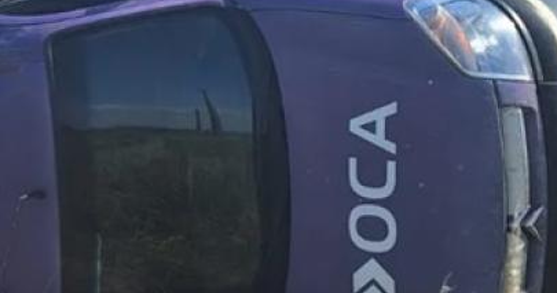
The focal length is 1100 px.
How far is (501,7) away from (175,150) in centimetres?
104

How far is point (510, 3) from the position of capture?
3243 millimetres

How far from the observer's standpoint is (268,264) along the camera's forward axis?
10.8 feet

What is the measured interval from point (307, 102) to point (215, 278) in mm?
636

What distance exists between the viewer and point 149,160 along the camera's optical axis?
3384 millimetres

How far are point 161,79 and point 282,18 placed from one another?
43 centimetres

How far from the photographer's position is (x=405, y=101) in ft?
10.0

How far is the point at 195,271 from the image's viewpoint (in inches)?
133

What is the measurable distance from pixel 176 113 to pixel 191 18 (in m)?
0.30

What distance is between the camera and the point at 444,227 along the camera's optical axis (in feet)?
9.96

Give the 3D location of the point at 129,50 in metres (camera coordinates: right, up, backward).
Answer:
(-0.47, 0.30, -3.43)

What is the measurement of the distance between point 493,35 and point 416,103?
0.97 feet

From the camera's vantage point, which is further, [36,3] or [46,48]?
[36,3]

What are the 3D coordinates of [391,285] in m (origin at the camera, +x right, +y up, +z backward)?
(0.32, -0.39, -3.12)

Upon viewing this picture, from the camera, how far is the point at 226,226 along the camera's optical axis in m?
3.33

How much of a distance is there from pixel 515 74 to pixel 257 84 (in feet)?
2.39

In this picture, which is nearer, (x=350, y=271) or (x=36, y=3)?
(x=350, y=271)

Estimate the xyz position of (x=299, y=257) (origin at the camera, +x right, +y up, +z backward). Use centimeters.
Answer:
(6, -33, -323)

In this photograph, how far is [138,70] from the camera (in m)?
3.41

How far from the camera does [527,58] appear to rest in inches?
122
